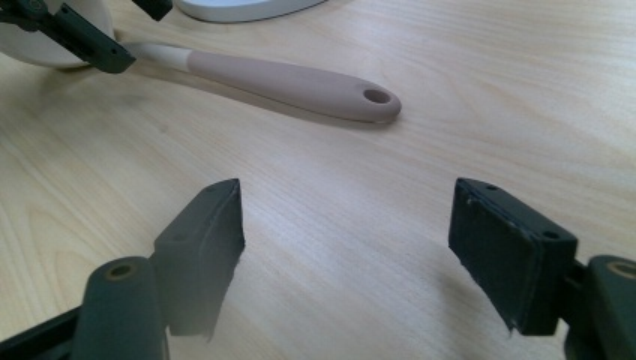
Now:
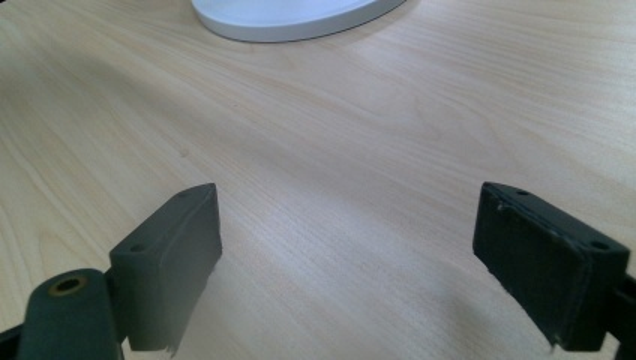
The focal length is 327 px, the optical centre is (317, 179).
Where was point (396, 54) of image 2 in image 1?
[364, 23]
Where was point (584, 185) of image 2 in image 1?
[536, 128]
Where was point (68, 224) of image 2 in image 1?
[57, 201]
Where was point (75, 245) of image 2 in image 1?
[65, 219]
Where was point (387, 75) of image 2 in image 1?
[355, 43]
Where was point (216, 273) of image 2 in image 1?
hidden
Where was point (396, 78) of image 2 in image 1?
[364, 45]
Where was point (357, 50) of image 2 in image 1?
[327, 22]
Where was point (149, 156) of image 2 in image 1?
[131, 135]
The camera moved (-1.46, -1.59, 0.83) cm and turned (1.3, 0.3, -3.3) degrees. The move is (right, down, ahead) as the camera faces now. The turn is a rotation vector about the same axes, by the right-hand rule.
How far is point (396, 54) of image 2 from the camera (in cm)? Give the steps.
Match in image 1: (364, 23)
Lens distortion: small
Without the rotation = (364, 23) rotated by (-1.3, -0.3, 3.3) degrees = (370, 35)
Parallax in x = 370 - 396 = -26 px
Pixels from centre = 370 - 317 = 53 px
Depth = (focal length × move right - pixels from centre × move ahead) / parallax = (327 × (-1.46) - 53 × 0.83) / (-26) = (-477.42 - 43.99) / (-26) = -521.41 / (-26) = 20.1 cm
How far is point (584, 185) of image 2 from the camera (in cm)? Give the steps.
Match in image 1: (536, 128)
Lens distortion: small
Without the rotation = (536, 128) rotated by (-1.3, -0.3, 3.3) degrees = (535, 148)
Parallax in x = 535 - 584 = -49 px
Pixels from centre = 535 - 317 = 218 px
Depth = (focal length × move right - pixels from centre × move ahead) / parallax = (327 × (-1.46) - 218 × 0.83) / (-49) = (-477.42 - 180.94) / (-49) = -658.36 / (-49) = 13.4 cm
